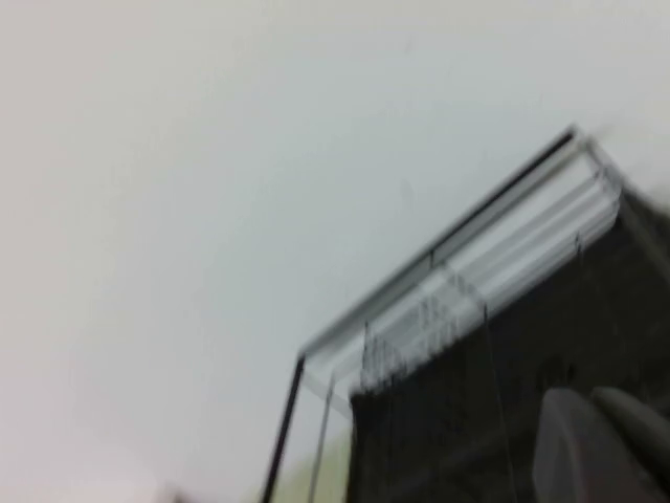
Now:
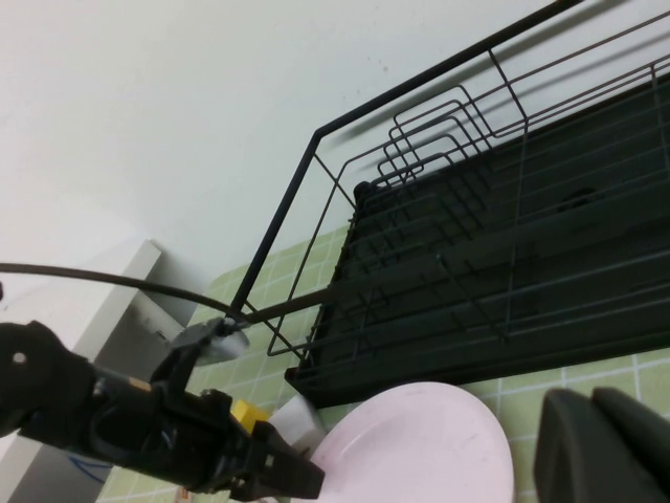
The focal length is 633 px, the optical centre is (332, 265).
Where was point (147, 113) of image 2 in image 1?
[141, 380]
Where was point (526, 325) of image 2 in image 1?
out of view
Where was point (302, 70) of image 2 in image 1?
[273, 309]
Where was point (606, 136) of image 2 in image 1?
[556, 309]
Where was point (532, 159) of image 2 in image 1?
[498, 343]
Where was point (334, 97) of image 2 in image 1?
[308, 324]
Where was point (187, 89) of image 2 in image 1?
[174, 349]
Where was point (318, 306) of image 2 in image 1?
out of view
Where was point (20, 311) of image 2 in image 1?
out of view
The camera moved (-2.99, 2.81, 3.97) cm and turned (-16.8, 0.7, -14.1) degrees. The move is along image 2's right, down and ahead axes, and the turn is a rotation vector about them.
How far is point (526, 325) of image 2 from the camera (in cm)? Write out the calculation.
Same point in image 1: out of view, so can't triangulate
Depth by eye: about 46.6 cm
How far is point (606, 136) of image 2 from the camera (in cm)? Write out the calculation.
Same point in image 1: (556, 309)
Lens distortion: small
With the camera's turn undone = (556, 309) rotated by (16.8, -0.7, 14.1) degrees = (555, 177)
Parallax in x = 555 - 606 = -51 px
Pixels from centre = 555 - 332 = 223 px
Depth = (focal length * move right - pixels from centre * move ahead) / parallax = (633 * (-2.99) - 223 * 3.97) / (-51) = (-1892.67 - 885.31) / (-51) = -2777.98 / (-51) = 54.5 cm
